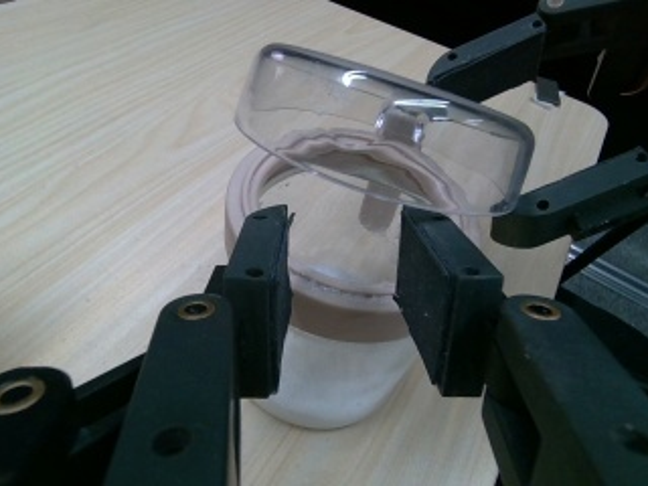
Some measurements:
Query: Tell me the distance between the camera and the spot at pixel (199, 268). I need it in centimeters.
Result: 22.3 cm.
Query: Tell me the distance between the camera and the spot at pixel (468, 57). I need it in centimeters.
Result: 14.6 cm.
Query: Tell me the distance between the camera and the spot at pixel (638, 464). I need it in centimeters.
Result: 4.7 cm.
